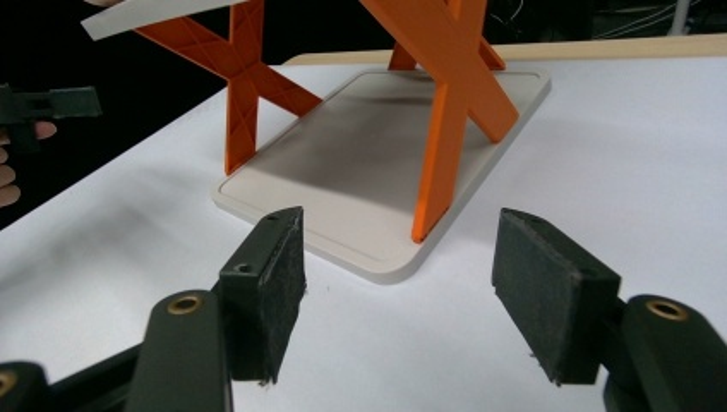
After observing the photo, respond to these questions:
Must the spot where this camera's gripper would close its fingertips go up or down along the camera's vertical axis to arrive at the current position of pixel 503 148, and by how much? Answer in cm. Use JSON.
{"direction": "up", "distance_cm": 5.0}

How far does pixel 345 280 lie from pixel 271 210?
0.106 m

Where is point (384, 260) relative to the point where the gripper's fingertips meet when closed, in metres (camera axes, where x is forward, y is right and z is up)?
(0.117, 0.005, -0.027)

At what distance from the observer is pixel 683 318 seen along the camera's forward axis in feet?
0.202

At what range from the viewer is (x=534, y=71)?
343 mm

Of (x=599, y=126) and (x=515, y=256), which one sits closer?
(x=515, y=256)

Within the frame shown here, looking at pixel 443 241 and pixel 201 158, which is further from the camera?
pixel 201 158

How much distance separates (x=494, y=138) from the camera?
27.1 cm

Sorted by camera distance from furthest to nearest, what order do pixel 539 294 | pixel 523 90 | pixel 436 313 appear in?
pixel 523 90, pixel 436 313, pixel 539 294

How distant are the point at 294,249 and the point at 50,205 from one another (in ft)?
1.896

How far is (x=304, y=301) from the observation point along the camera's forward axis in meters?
0.238

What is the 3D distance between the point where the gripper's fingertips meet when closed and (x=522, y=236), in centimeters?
3.8

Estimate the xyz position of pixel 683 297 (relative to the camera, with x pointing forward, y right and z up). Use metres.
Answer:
(0.170, 0.147, -0.042)

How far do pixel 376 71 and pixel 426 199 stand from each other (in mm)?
297

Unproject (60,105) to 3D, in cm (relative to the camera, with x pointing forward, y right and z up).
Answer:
(33.4, -27.3, 9.1)

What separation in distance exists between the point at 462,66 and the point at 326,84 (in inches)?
12.97

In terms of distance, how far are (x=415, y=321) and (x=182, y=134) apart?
483 millimetres

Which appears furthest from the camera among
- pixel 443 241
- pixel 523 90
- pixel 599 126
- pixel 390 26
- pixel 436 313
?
pixel 523 90

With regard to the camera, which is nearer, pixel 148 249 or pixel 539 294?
pixel 539 294

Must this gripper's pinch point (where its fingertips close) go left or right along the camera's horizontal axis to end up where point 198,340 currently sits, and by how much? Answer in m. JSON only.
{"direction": "left", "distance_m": 0.034}

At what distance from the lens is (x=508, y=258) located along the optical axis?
0.095 metres

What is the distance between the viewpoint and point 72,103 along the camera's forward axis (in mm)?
336

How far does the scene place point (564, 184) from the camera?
24.3cm

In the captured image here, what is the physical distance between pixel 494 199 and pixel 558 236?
0.577 feet

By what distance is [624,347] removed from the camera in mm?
63

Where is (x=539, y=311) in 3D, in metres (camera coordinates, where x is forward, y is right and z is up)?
(0.081, 0.038, -0.023)

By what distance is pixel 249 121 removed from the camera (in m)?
0.378
